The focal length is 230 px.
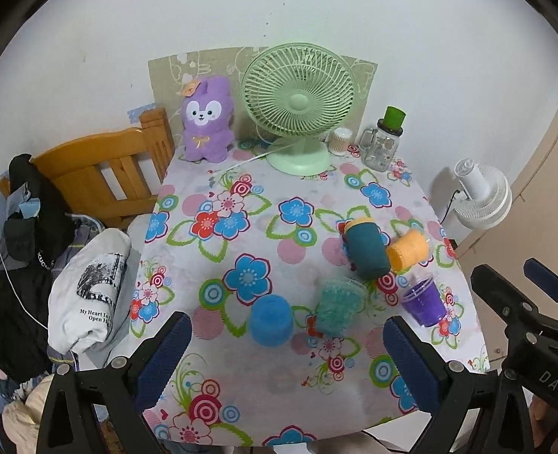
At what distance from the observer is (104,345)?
1.261 ft

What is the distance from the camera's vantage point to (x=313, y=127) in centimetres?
42.4

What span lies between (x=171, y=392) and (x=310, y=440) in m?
0.22

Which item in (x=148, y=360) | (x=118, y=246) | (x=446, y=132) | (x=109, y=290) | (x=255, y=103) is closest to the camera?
(x=148, y=360)

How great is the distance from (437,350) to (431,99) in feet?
2.35

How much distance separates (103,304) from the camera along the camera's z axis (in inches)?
15.76

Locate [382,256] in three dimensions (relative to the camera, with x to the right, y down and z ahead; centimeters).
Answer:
(18.0, 5.0, 37.3)

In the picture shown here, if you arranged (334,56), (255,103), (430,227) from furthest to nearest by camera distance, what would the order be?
(430,227) → (255,103) → (334,56)

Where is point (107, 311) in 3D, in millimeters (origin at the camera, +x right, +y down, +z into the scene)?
(-401, 184, 398)

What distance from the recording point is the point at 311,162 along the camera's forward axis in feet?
1.87

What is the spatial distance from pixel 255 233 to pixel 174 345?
0.37 metres

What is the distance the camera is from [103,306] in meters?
0.40

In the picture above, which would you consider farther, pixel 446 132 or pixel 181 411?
pixel 446 132

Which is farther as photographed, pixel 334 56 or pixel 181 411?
pixel 334 56

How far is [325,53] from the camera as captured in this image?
303 millimetres

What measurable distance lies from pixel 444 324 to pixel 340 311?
0.844 ft

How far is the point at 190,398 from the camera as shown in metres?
0.26

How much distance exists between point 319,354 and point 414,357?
0.936ft

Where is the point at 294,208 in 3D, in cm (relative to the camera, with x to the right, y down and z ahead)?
(3.4, -3.9, 49.5)

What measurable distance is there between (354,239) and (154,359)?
0.38m

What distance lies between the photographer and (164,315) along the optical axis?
0.34 meters

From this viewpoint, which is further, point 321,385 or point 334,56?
point 334,56

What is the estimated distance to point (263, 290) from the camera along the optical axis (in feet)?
1.24
